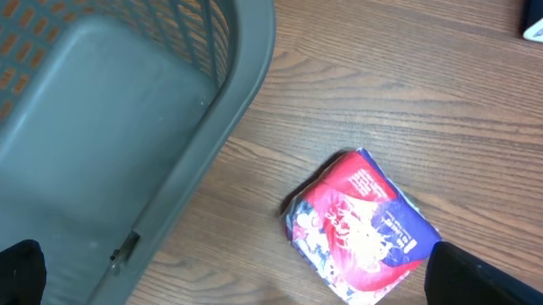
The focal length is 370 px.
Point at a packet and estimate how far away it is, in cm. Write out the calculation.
Location: (359, 232)
Edges: (315, 181), (400, 279)
Span in the image = √((400 - 315)² + (279 - 181)²) = 130 px
Actual span ≈ 13.1 cm
Depth = focal length · actual span / span in the image = 370 · 13.1 / 130 = 37.3 cm
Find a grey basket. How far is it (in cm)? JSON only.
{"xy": [71, 41], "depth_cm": 45.6}
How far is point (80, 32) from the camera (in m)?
0.455
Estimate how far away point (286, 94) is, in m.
0.458
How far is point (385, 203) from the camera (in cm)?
37.9
